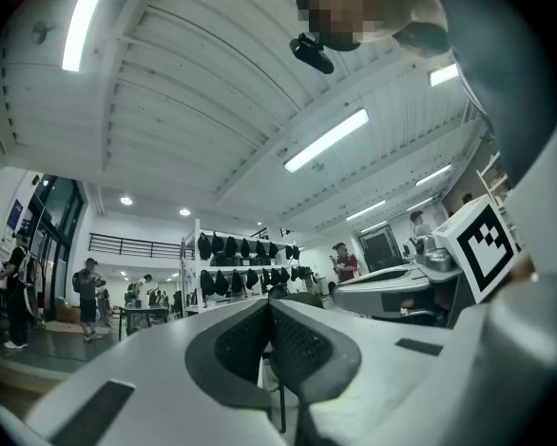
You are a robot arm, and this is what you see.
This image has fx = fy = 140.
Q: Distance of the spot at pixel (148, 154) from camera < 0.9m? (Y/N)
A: N.
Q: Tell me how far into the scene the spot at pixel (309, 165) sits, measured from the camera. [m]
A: ~2.49m.
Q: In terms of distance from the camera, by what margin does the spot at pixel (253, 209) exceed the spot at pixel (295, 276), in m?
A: ~0.89m.
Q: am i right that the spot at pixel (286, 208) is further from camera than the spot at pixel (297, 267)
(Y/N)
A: Y.
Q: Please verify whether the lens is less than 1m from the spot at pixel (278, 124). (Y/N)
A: N.
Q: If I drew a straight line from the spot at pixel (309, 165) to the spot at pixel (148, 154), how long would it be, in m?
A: ~2.54m.
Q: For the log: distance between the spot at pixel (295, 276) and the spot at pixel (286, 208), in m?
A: ~1.85m.
